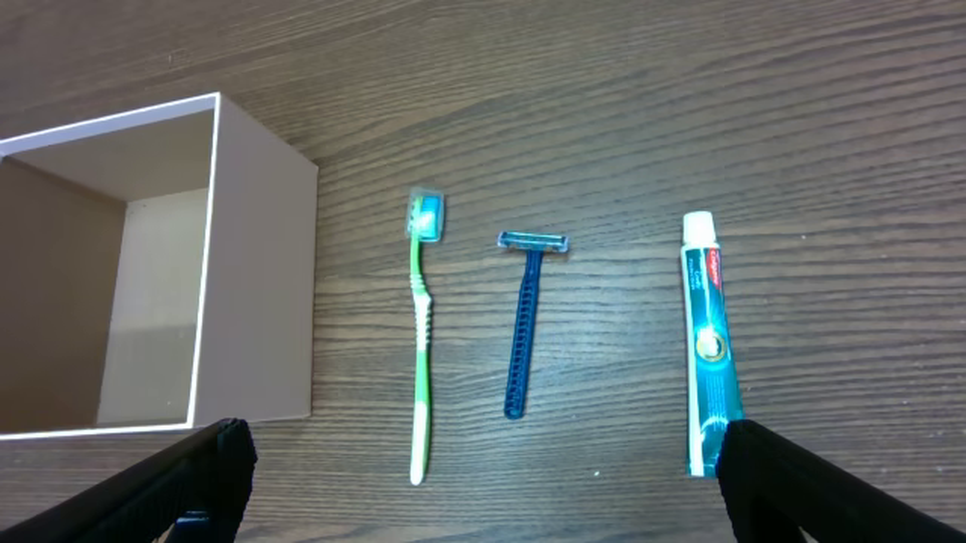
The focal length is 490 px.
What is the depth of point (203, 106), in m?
0.290
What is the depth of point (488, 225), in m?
0.332
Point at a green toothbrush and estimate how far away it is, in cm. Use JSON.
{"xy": [420, 340], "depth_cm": 31.5}
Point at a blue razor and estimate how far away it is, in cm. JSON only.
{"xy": [522, 326], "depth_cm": 30.2}
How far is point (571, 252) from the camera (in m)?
0.314
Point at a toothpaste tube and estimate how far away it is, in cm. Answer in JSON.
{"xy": [707, 362], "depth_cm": 26.3}
